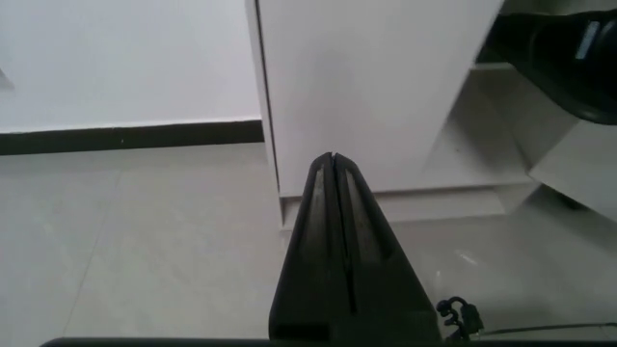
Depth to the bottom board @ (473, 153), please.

65.5 centimeters

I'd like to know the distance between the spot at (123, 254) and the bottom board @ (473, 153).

77.7 centimeters

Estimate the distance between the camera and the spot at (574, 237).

72.6 centimeters

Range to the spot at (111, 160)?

81.2 centimeters

